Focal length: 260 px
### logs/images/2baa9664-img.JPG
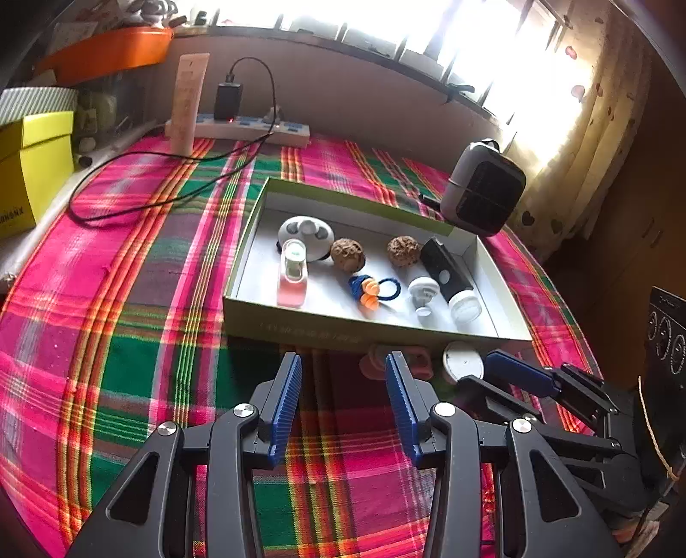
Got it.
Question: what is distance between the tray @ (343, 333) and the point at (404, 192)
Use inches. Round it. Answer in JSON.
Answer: {"value_in": 13}

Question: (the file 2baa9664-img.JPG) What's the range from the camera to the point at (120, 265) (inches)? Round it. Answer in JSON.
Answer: {"value_in": 6}

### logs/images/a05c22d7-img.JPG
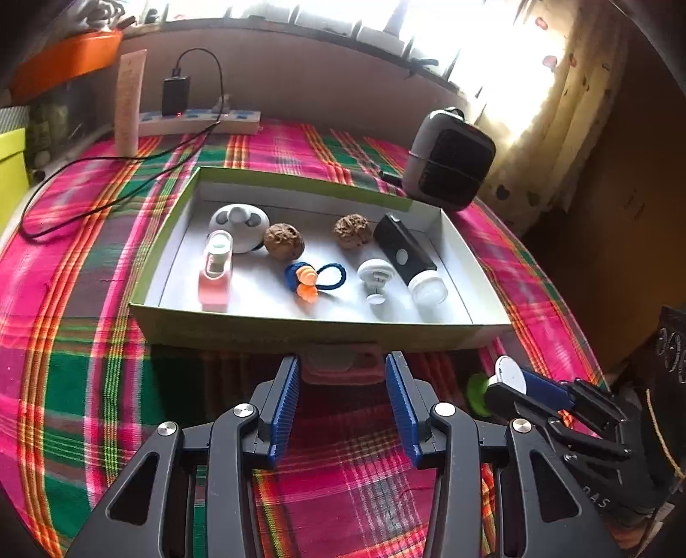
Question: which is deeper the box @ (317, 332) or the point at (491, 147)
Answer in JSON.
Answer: {"value": "point at (491, 147)"}

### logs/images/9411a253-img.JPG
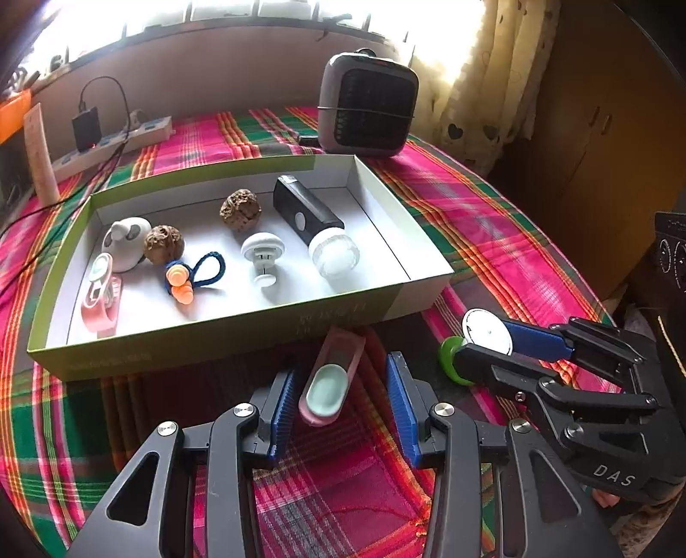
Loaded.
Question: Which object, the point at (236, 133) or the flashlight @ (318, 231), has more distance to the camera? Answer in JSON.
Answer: {"value": "point at (236, 133)"}

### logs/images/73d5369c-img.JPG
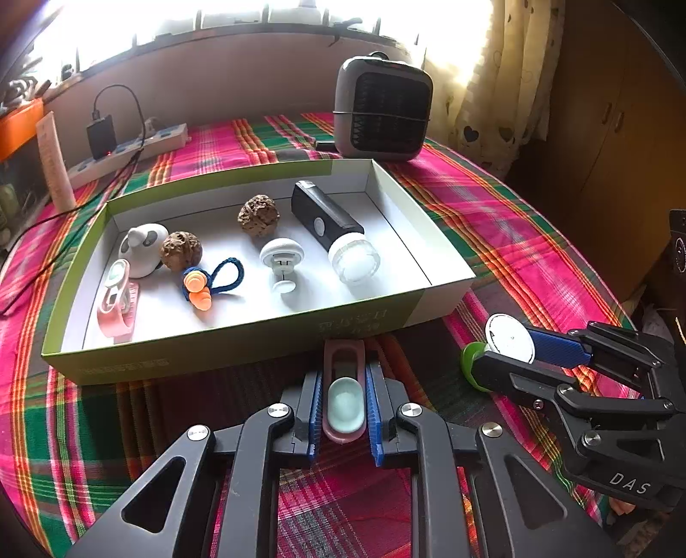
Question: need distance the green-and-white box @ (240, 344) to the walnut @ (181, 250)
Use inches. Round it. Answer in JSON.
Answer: {"value_in": 3}

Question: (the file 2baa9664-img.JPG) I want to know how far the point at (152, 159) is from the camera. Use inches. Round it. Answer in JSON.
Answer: {"value_in": 10}

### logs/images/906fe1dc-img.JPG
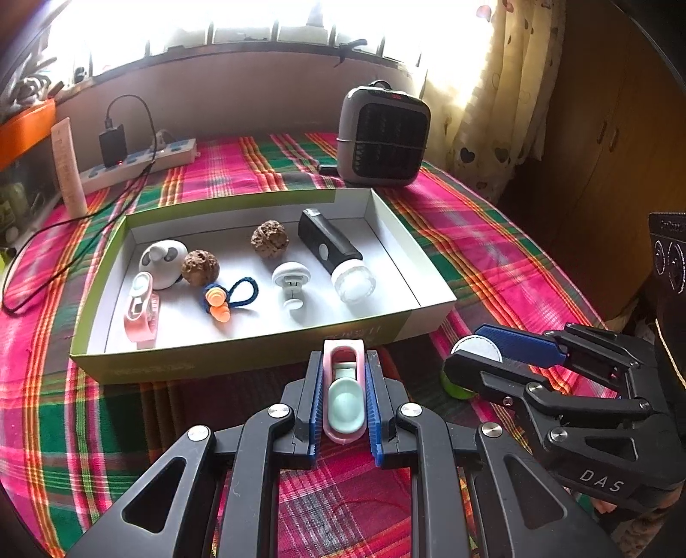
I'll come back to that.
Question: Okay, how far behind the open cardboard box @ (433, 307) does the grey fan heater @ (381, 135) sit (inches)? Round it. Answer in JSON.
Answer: {"value_in": 5}

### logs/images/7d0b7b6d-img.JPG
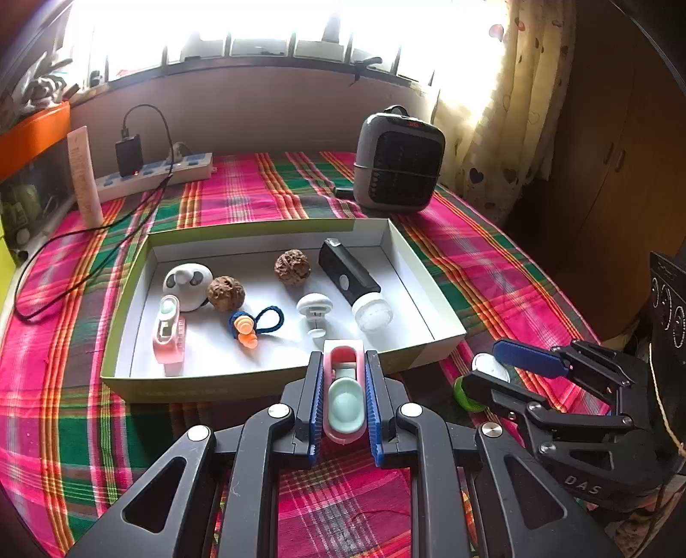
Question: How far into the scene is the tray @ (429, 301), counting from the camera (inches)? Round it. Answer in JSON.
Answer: {"value_in": 8}

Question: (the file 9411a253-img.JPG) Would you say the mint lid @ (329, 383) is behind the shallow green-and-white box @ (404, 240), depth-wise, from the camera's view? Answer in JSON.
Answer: {"value": false}

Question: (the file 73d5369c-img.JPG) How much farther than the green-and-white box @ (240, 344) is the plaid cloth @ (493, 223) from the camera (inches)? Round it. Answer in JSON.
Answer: {"value_in": 6}

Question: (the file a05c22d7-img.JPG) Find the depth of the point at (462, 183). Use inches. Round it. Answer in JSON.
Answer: {"value_in": 12}

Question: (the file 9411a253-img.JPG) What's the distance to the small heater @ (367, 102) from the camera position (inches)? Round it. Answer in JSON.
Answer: {"value_in": 10}

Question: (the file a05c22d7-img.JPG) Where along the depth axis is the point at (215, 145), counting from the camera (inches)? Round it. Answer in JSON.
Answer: {"value_in": 11}

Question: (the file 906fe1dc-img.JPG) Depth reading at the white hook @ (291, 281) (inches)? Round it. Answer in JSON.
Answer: {"value_in": 7}

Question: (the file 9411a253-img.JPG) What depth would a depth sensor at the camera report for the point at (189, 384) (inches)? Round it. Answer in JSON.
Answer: {"value_in": 4}

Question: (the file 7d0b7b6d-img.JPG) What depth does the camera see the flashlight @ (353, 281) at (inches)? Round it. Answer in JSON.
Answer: {"value_in": 8}

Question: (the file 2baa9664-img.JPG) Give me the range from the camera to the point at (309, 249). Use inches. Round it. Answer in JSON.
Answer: {"value_in": 8}

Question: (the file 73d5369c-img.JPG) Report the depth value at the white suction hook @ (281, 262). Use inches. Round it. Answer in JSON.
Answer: {"value_in": 6}

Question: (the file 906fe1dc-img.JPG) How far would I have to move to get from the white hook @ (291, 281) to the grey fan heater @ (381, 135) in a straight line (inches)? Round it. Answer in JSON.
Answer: {"value_in": 9}

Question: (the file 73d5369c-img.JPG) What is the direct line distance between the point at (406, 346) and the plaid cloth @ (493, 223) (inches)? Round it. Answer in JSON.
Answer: {"value_in": 8}

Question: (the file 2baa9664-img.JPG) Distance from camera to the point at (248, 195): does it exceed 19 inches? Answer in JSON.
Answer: {"value": false}

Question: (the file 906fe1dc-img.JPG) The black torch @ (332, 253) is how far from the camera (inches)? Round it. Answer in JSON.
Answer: {"value_in": 8}

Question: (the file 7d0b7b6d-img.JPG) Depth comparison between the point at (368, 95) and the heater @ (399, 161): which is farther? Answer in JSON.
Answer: {"value": "point at (368, 95)"}

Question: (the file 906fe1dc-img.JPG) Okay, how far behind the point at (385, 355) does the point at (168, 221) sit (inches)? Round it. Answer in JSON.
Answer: {"value_in": 1}

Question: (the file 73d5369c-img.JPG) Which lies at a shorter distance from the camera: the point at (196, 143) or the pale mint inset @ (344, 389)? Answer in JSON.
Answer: {"value": "pale mint inset @ (344, 389)"}

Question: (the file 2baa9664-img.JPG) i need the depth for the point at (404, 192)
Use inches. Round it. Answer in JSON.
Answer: {"value_in": 15}

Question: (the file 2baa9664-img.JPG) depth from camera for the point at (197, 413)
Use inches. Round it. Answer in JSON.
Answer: {"value_in": 4}

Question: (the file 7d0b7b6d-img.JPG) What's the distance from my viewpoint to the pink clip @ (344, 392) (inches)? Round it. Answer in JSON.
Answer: {"value_in": 4}

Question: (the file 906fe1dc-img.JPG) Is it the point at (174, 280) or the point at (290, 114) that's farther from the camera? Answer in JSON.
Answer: {"value": "point at (290, 114)"}

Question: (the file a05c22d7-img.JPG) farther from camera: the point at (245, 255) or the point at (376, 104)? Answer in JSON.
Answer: {"value": "point at (376, 104)"}

